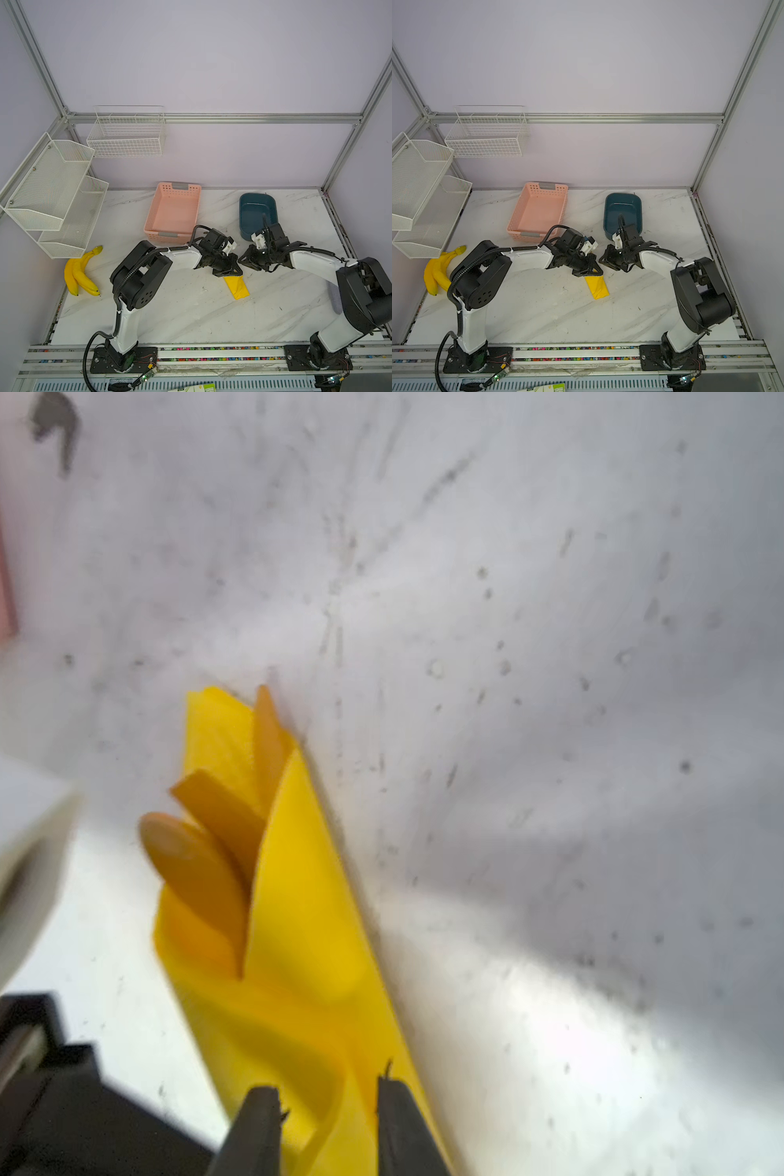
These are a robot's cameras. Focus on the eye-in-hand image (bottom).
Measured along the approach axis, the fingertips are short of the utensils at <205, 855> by 6.5cm.
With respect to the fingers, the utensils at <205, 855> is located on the left.
